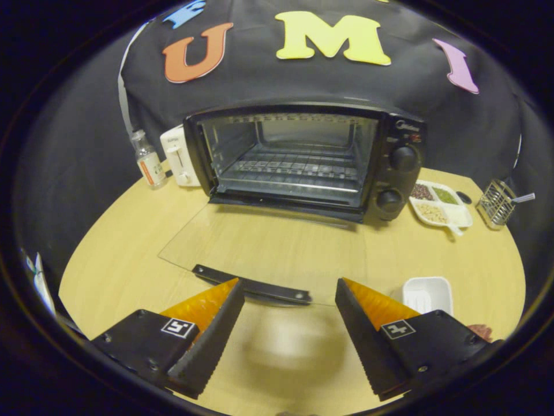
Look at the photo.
* **straight-line distance the white appliance at (179,156) to the small white dish at (427,293):** 0.526 m
* **straight-line distance the divided tray at (441,208) to pixel (396,140):** 0.233 m
* **straight-line distance pixel (274,179) to pixel (414,123):** 0.250 m
